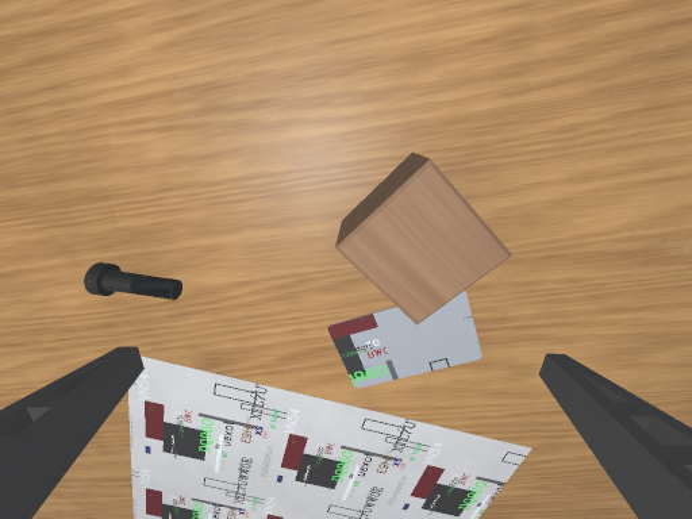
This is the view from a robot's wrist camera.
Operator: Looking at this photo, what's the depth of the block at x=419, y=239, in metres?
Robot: 0.116 m
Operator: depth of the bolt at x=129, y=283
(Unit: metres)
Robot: 0.166 m
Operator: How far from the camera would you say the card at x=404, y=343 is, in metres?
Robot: 0.189 m
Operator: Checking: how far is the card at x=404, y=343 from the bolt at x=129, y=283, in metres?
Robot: 0.164 m
